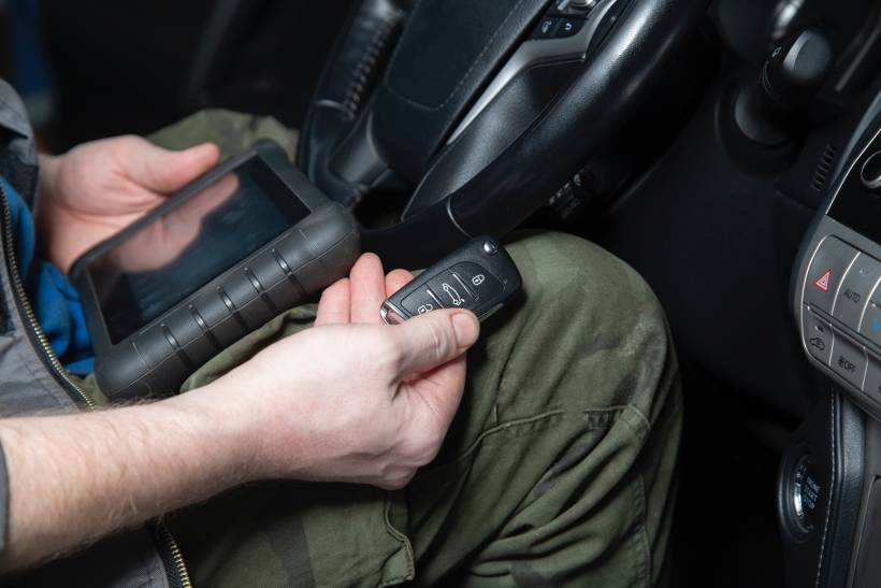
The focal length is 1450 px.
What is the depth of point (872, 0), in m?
0.949
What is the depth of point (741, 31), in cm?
101.5
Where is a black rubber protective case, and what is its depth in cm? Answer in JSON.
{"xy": [226, 291], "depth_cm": 81.9}
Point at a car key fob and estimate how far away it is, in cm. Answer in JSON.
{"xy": [459, 284], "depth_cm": 80.7}
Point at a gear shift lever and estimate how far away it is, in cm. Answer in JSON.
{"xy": [784, 88], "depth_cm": 85.7}
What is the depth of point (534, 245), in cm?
86.1
